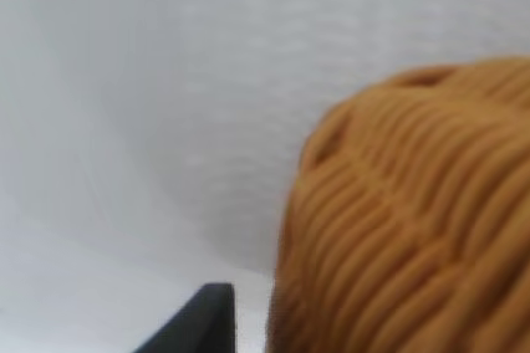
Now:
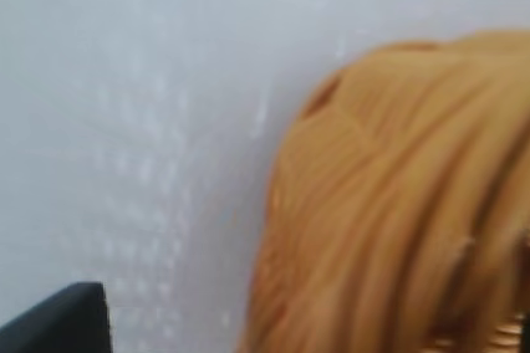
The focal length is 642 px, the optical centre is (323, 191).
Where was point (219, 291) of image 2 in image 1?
[274, 186]
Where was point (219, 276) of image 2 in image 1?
[277, 172]
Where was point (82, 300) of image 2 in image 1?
on the gripper
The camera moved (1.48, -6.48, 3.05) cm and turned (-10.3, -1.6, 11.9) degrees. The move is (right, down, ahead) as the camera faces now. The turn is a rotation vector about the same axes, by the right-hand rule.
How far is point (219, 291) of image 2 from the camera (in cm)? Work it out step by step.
Match in image 1: (274, 186)
Lens distortion: small
Corrected for the turn = (274, 186) rotated by (10.3, 1.6, -11.9) degrees = (279, 79)
Disparity in y = 79 − 291 = -212 px
Pixels from centre = 79 − 191 = -112 px
Depth = (focal length × move down − pixels from centre × move ahead) ÷ disparity = (642 × (-6.48) − (-112) × 3.05) ÷ (-212) = (-4160.16 − (-341.6)) ÷ (-212) = -3818.56 ÷ (-212) = 18.0 cm
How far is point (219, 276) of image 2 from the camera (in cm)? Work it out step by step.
Match in image 1: (277, 172)
Lens distortion: small
Corrected for the turn = (277, 172) rotated by (10.3, 1.6, -11.9) degrees = (279, 64)
Disparity in y = 64 − 276 = -212 px
Pixels from centre = 64 − 191 = -127 px
Depth = (focal length × move down − pixels from centre × move ahead) ÷ disparity = (642 × (-6.48) − (-127) × 3.05) ÷ (-212) = (-4160.16 − (-387.35)) ÷ (-212) = -3772.81 ÷ (-212) = 17.8 cm
